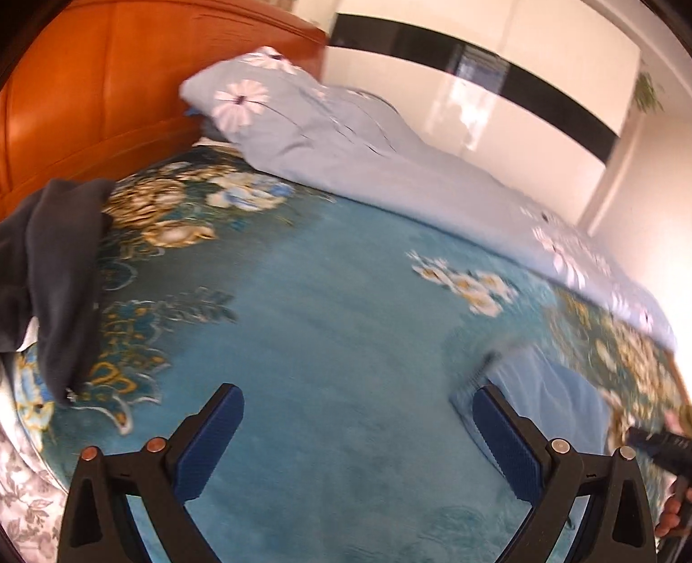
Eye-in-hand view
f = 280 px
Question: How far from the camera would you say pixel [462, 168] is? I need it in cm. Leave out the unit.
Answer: 106.4

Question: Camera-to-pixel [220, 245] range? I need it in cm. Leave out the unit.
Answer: 38.5

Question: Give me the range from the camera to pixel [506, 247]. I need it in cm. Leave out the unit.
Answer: 55.8

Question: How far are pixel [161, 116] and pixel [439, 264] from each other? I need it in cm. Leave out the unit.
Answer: 79.7

